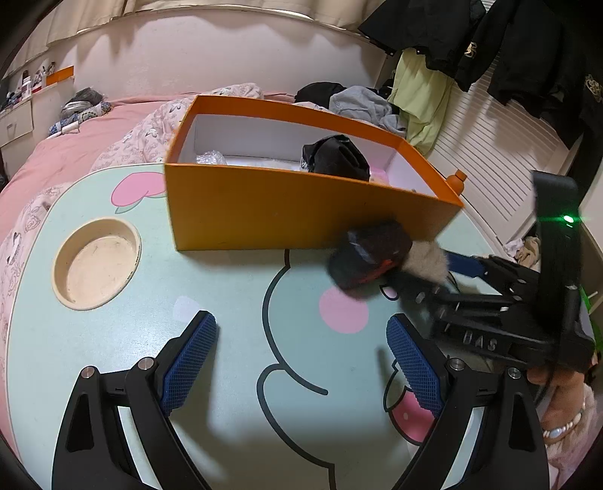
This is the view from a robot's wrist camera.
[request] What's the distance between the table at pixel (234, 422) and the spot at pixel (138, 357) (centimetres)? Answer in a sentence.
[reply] The table at pixel (234, 422) and the spot at pixel (138, 357) sit about 5.8 cm from each other.
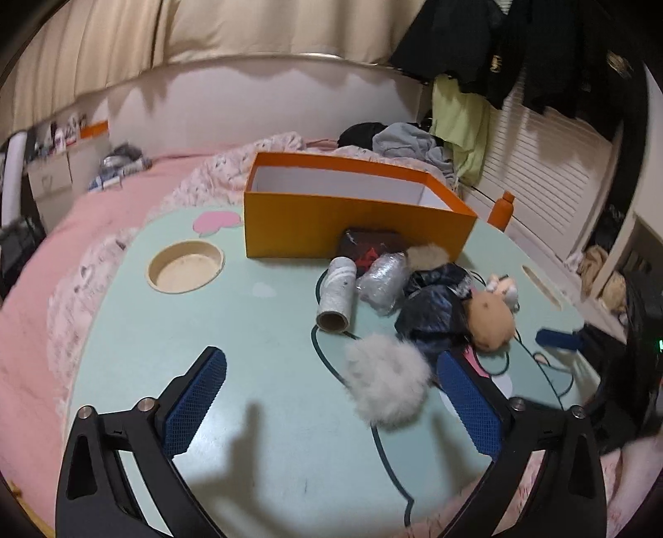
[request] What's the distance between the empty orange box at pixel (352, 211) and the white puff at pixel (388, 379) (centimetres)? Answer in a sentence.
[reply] The empty orange box at pixel (352, 211) and the white puff at pixel (388, 379) sit about 14.0 cm from each other.
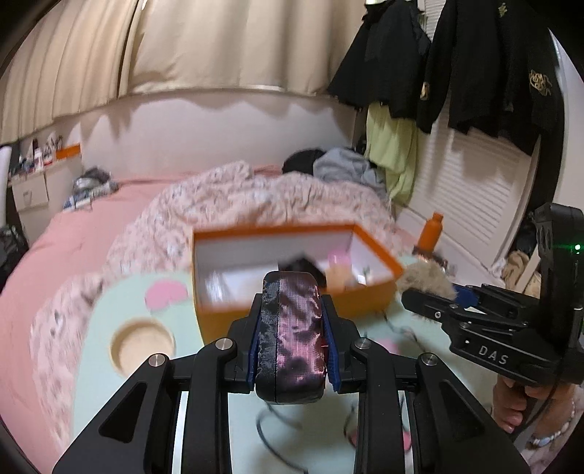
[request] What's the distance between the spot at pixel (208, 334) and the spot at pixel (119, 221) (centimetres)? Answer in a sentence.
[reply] The spot at pixel (208, 334) and the spot at pixel (119, 221) sit about 89.7 cm from each other.
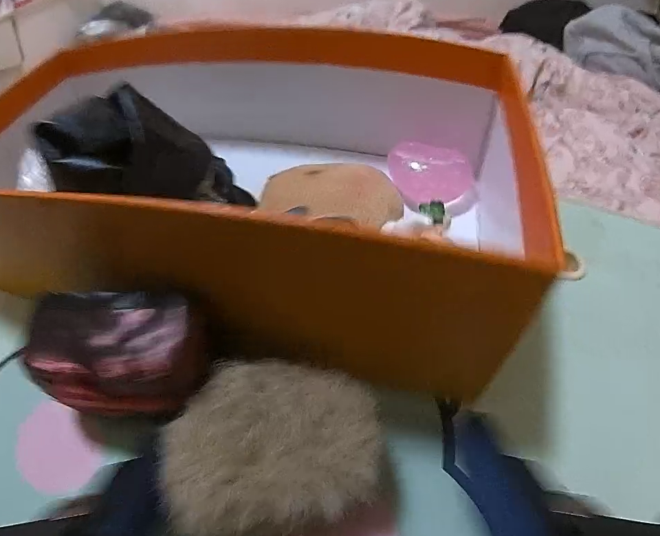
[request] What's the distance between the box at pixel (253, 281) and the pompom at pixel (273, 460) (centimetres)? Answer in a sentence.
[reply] The box at pixel (253, 281) and the pompom at pixel (273, 460) sit about 4.1 cm from each other.
